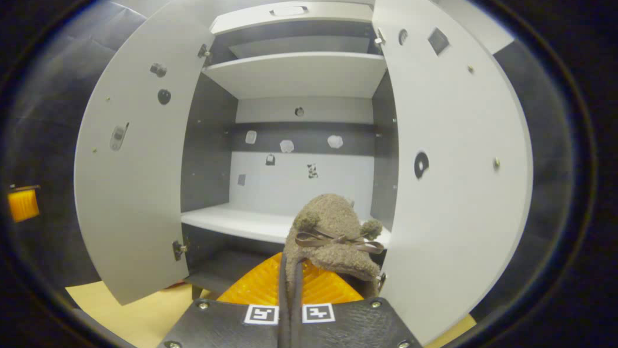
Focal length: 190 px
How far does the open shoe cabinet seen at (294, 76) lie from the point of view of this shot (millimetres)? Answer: Depth: 485 millimetres.
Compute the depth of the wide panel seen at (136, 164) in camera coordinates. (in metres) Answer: It's roughly 0.232 metres from the lens.
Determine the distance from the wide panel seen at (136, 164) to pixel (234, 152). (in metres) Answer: Best guess: 0.424 metres.
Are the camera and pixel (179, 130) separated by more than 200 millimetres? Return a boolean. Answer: true
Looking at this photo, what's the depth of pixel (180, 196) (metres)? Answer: Close to 0.378 metres.
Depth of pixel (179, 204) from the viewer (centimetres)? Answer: The depth is 36.2 centimetres.
